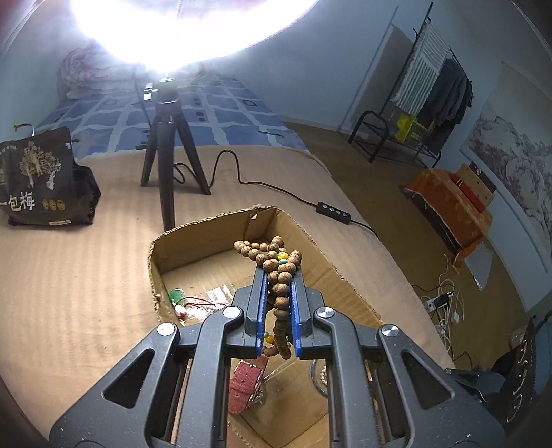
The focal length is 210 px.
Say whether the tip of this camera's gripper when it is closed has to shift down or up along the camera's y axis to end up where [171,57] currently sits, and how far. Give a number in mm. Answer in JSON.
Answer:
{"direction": "up", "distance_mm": 191}

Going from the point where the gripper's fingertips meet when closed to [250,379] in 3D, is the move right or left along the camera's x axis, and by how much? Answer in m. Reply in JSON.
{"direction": "left", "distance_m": 0.019}

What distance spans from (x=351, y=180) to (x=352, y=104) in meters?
0.982

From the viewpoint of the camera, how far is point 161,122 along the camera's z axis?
7.66 inches

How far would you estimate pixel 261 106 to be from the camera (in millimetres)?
808

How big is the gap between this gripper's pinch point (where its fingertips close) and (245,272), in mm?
130

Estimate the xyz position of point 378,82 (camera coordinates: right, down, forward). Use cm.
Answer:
(98.7, -131.1, 158.3)

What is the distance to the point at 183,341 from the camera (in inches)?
2.51

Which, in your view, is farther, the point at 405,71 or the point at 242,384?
the point at 405,71

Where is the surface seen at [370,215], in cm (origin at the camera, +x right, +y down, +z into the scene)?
(50.7, -1.3, 107.8)

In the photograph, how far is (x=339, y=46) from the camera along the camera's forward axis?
122.2 centimetres

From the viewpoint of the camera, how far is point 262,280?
10.0 cm

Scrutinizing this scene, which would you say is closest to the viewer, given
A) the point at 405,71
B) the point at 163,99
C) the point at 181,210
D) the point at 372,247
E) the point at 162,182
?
the point at 163,99

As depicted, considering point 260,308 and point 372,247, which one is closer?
point 260,308

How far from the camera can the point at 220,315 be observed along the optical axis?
7.4 cm

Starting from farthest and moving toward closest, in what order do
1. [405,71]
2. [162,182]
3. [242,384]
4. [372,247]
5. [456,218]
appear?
[405,71] > [456,218] > [372,247] > [162,182] > [242,384]

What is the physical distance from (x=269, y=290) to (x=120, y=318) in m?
0.188

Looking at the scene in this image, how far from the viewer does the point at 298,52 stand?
47.66 inches

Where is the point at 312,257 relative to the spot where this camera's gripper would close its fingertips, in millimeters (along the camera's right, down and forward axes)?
(42, 13, 114)

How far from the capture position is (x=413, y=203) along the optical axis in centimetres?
137.8

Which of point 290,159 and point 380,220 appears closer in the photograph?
point 290,159

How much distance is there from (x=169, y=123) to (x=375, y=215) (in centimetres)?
112.3

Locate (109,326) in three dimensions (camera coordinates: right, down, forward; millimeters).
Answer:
(-179, 116, 151)

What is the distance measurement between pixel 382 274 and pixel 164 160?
1.208 feet

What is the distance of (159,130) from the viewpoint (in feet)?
0.647

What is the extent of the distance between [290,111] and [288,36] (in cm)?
65.5

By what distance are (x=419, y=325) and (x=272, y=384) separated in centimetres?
27.3
